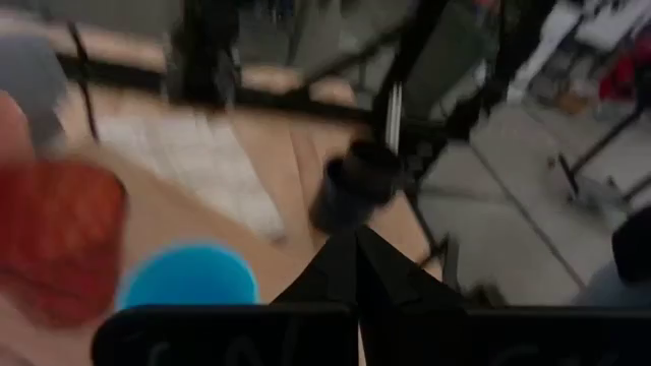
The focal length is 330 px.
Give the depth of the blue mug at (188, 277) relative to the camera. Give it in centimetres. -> approx. 24.8 cm
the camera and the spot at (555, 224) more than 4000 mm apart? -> no
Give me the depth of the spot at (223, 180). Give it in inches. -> approx. 18.0 in
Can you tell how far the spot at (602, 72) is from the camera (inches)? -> approx. 152.2 in
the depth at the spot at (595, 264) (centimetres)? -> approx. 223.6 cm
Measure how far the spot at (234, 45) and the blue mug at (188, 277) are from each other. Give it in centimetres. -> approx. 41.9 cm
